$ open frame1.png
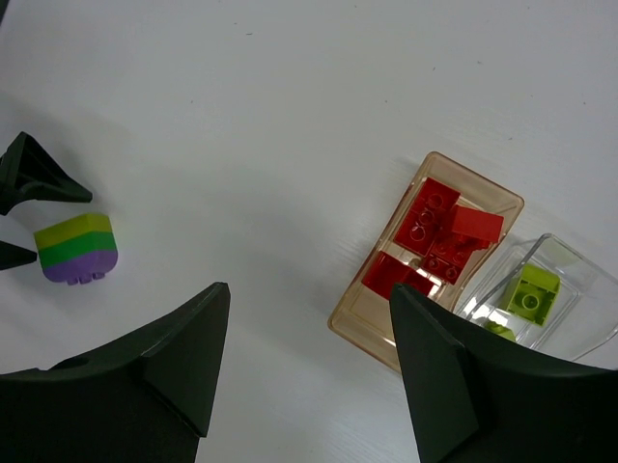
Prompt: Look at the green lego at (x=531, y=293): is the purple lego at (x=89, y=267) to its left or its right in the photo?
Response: Left

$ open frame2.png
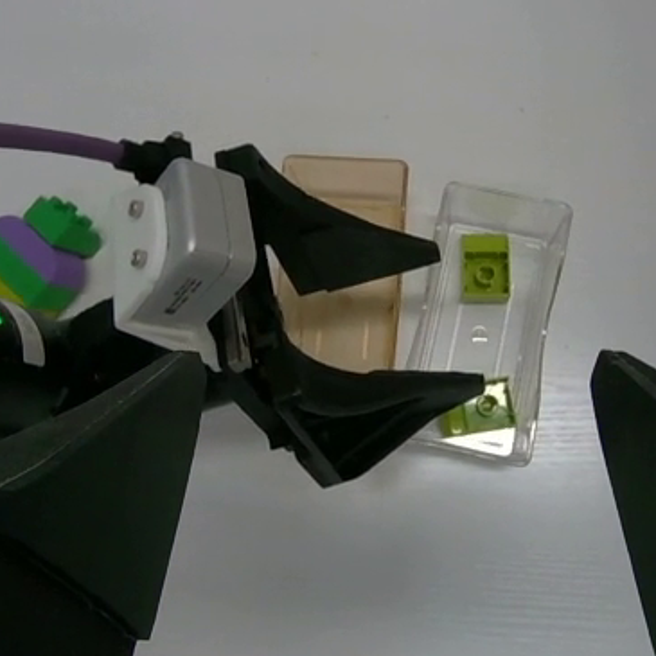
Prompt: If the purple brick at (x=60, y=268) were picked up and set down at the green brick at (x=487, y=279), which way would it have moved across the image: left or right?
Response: Right

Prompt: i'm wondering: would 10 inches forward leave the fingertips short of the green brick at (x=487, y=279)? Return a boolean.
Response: False

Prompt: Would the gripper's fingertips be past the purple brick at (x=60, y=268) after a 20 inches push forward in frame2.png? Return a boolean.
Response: True

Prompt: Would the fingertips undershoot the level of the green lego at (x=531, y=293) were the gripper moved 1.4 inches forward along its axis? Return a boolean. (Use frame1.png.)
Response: True

